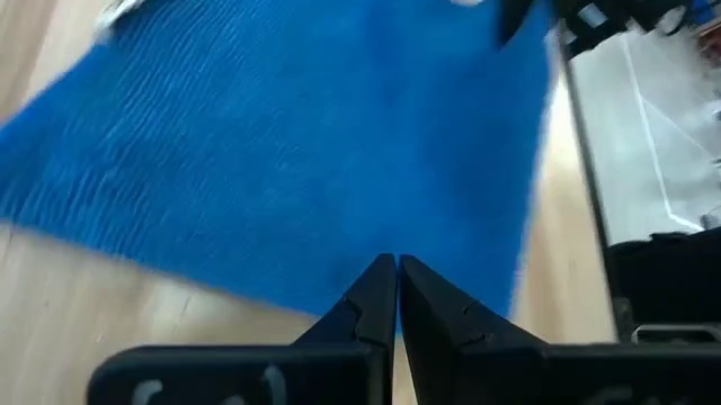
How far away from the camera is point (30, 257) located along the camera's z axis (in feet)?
0.288

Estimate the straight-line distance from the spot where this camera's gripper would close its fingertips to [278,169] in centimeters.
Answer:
5.3

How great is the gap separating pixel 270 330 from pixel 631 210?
2956mm

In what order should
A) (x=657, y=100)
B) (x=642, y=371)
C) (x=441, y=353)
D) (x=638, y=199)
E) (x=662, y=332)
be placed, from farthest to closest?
(x=657, y=100) > (x=638, y=199) > (x=662, y=332) > (x=441, y=353) > (x=642, y=371)

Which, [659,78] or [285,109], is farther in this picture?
[659,78]

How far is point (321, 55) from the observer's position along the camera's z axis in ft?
0.482

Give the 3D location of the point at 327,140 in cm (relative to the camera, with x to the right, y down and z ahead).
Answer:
(-1.4, -2.5, 13.9)

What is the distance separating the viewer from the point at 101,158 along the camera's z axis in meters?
0.099

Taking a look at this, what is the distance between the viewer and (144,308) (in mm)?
99

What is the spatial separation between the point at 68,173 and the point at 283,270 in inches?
2.52

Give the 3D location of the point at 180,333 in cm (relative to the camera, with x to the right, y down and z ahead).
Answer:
(-5.2, 3.6, 10.2)

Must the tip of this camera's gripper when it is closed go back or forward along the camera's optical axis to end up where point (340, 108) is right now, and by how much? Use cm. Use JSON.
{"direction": "forward", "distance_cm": 3.5}

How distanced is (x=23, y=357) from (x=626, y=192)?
3.041 meters

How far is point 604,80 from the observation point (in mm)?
2774

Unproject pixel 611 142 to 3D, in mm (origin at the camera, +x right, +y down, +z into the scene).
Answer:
(1740, -447, 2541)

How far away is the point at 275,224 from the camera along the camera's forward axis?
121 millimetres

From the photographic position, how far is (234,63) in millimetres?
127

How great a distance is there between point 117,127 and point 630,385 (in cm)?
12.4

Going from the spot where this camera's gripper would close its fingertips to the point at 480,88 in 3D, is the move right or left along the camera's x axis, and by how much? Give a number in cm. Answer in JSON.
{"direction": "right", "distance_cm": 3.5}

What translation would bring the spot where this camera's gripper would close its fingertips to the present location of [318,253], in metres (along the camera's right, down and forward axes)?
(-0.026, -0.003, 0.016)

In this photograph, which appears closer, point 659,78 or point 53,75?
point 53,75

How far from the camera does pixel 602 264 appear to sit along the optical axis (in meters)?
0.262

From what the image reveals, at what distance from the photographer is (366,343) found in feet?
0.189

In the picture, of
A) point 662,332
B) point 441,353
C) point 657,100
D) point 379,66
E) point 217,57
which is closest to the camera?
point 441,353

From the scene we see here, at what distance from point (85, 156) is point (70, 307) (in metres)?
0.039

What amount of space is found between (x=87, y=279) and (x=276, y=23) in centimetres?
10.8

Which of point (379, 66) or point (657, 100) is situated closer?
point (379, 66)
